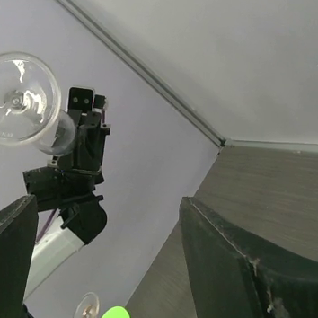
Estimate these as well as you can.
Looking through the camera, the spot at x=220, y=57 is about 799 millimeters away.
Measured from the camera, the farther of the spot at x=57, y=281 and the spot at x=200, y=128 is the spot at x=200, y=128.
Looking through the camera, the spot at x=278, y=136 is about 970 millimeters away.
